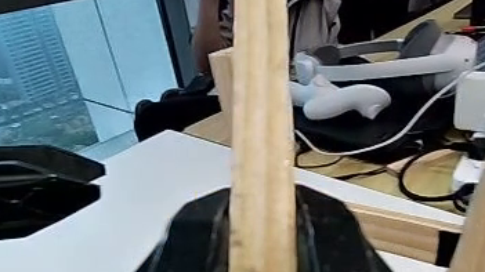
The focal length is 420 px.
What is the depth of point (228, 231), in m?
0.075
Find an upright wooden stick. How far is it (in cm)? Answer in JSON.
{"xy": [261, 64], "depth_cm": 9.1}
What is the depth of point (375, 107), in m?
0.640
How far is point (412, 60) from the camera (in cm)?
65.2
